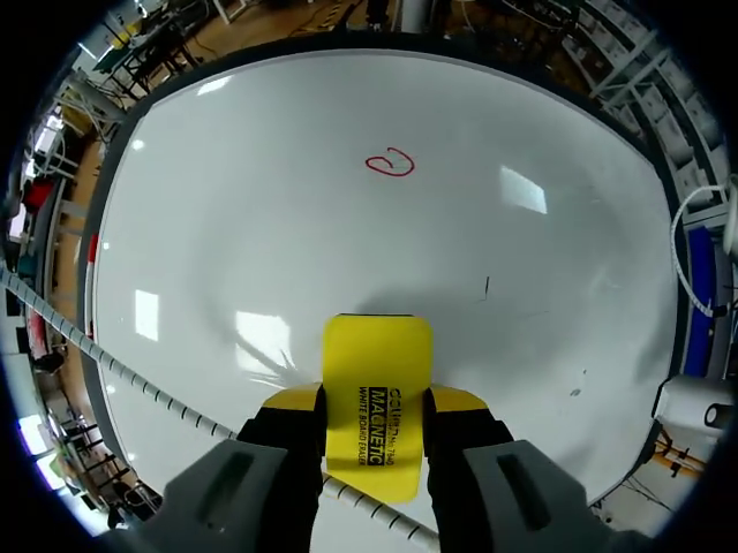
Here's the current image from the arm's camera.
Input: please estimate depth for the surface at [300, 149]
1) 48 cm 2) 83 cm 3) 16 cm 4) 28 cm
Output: 3)
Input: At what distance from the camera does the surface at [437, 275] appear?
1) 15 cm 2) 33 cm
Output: 1)
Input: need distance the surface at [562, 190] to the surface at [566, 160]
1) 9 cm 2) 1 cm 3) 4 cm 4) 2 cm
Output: 3)
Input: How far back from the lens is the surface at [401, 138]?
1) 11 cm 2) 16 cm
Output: 2)
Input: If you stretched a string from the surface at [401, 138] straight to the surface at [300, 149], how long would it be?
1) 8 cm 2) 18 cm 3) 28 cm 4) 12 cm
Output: 1)
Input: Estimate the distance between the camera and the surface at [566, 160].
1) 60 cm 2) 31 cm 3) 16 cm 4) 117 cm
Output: 3)
